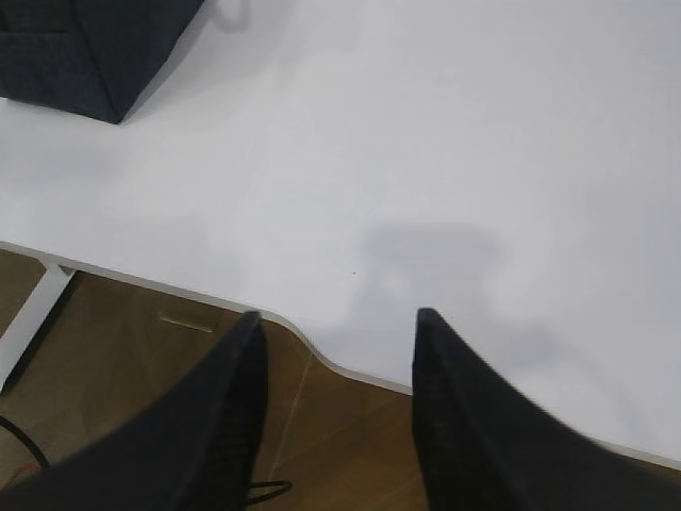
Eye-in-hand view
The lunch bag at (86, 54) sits 37 centimeters from the gripper's fingertips.
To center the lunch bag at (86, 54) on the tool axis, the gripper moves 18 centimeters left and 3 centimeters up.
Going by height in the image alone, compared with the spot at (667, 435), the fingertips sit higher.
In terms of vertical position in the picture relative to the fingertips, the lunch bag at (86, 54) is further up.
